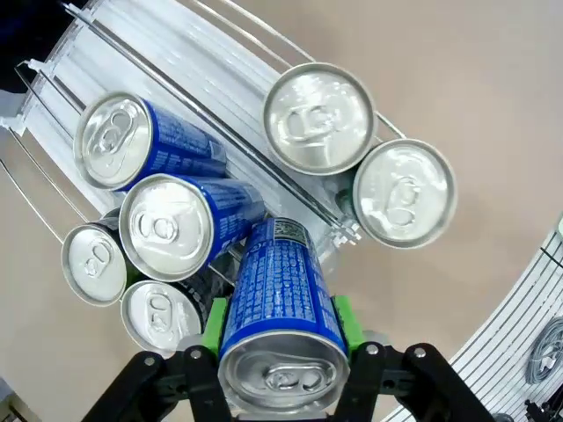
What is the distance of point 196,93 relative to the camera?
0.27m

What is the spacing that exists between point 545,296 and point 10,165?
2.842 feet

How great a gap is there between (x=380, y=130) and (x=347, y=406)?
0.24 meters

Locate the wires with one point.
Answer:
(221, 129)

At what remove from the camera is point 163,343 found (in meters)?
0.17

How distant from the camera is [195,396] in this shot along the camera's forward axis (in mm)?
79

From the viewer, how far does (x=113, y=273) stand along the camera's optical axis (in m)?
0.17

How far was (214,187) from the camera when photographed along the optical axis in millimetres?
163

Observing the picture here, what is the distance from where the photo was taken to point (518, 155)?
271 millimetres

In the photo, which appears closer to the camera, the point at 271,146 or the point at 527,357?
the point at 271,146

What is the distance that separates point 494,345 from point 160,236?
22.68 inches

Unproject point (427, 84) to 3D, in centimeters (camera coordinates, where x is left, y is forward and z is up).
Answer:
(-13.8, 26.5, 12.3)

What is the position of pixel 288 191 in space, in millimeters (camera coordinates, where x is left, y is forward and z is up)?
(-5, 276, 19)

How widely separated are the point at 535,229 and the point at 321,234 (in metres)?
0.26

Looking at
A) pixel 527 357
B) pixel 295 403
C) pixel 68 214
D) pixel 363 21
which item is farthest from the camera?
pixel 527 357

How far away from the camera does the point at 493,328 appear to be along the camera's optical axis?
438 mm

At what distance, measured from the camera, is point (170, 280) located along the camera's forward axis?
148mm

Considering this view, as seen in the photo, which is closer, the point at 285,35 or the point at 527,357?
the point at 285,35
